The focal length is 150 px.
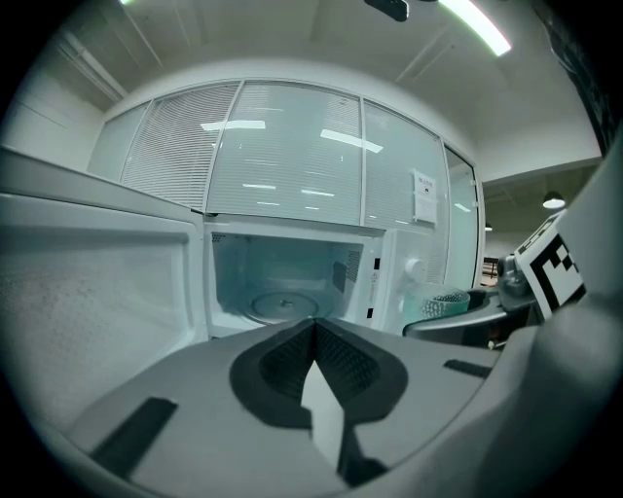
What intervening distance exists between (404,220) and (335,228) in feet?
3.69

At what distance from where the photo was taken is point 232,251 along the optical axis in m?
0.36

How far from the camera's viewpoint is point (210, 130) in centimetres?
79.7

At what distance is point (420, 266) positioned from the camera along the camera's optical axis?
233mm

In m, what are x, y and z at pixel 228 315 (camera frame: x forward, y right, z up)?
(0.273, -0.181, -0.145)

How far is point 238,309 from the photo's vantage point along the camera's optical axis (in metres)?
0.30

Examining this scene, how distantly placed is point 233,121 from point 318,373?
1459 millimetres

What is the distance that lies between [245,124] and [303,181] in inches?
25.18

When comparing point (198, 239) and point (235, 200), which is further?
point (235, 200)

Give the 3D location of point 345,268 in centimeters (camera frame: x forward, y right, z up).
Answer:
(35.2, 7.9, -5.1)

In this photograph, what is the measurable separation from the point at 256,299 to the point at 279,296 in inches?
2.73

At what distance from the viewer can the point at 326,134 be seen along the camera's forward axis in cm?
94.5

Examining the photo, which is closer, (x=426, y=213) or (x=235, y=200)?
(x=235, y=200)

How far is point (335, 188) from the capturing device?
0.97 meters

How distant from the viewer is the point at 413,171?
1.10 m

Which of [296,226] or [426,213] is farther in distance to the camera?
[426,213]

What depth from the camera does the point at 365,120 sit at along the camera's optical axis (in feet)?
3.27
